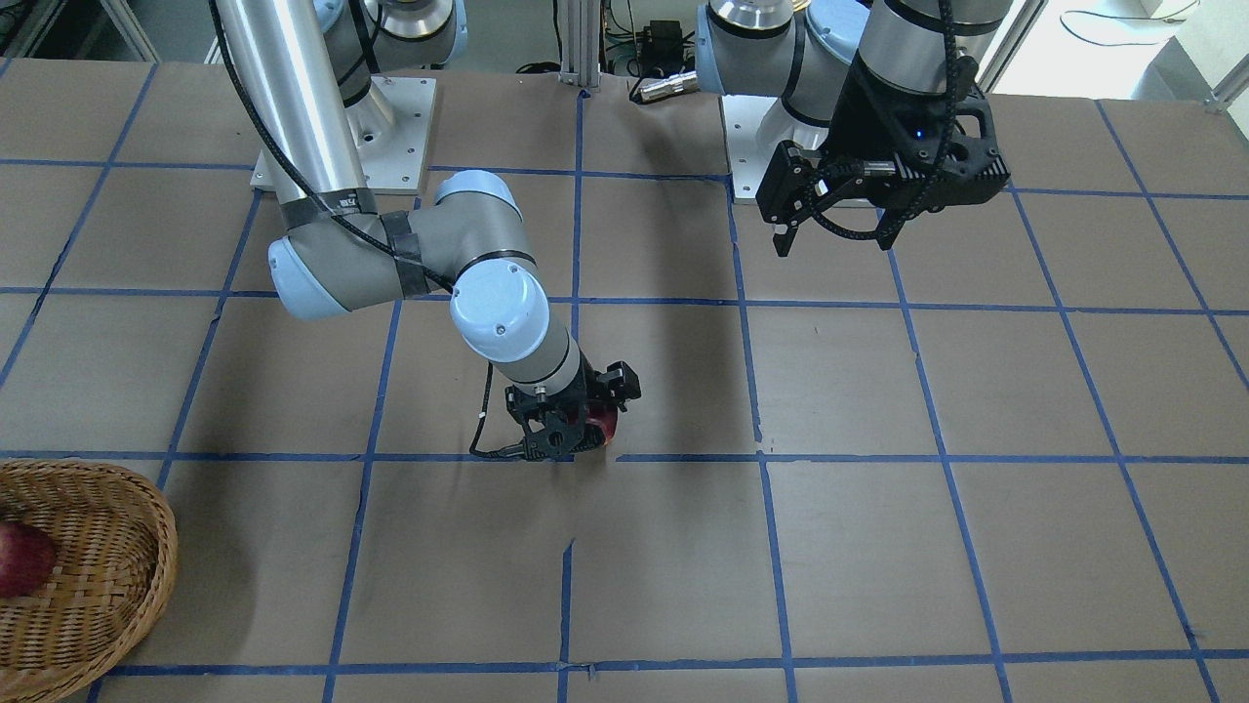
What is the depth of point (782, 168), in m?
0.50
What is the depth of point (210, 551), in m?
0.77
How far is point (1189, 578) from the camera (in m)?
0.81
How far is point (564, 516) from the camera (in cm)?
81.6
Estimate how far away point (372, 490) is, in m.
0.82
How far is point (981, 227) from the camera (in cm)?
107.8
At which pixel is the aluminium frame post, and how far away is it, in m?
(579, 20), 1.090 m
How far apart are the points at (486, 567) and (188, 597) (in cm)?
32.4
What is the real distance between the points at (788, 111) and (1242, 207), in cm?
77.5
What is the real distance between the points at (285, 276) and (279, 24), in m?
0.20
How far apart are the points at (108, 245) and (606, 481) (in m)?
0.81
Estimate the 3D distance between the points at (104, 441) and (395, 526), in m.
0.38
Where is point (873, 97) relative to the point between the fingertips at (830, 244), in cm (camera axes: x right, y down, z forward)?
-1.7, -7.0, -14.7
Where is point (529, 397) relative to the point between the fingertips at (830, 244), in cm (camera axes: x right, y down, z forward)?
-27.2, 13.7, 9.1
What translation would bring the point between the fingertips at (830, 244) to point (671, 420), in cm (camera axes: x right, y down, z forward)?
-11.6, 17.9, 30.6
